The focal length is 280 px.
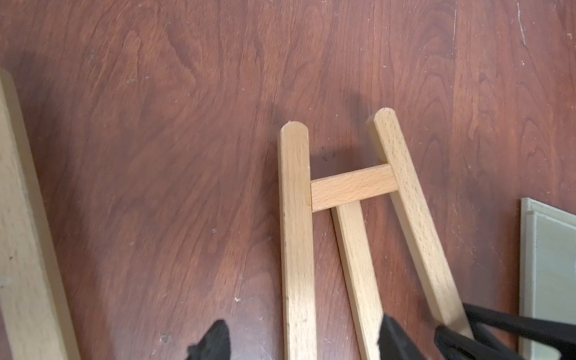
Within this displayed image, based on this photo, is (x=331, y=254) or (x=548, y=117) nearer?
(x=331, y=254)

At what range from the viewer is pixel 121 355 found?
0.17 meters

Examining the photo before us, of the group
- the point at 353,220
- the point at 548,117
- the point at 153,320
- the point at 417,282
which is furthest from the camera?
the point at 548,117

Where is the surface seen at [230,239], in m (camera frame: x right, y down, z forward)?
(-0.038, 0.037, 0.194)

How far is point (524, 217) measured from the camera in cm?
26.6

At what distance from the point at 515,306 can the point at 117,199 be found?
340 mm

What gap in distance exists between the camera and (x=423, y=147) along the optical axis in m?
0.25

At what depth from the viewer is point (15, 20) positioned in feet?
0.58

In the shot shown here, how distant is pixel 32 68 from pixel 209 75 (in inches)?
3.95

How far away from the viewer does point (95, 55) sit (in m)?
0.19

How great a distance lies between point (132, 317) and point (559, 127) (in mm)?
455

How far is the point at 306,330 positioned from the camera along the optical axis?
0.17m

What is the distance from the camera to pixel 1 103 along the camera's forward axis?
5.66 inches

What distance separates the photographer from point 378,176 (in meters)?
0.20

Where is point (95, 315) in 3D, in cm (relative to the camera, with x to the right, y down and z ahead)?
(-10.7, 7.1, 17.0)

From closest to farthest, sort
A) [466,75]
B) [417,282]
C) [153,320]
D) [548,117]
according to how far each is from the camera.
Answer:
[153,320], [417,282], [466,75], [548,117]

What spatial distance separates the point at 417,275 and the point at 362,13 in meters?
0.22

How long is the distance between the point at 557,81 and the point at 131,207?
1.544 ft

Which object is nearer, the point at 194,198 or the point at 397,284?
the point at 194,198

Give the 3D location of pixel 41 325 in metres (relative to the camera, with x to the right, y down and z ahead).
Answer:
(-0.113, 0.062, 0.140)

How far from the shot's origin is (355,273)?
8.00 inches

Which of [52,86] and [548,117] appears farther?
[548,117]

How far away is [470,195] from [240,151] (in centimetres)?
21.7
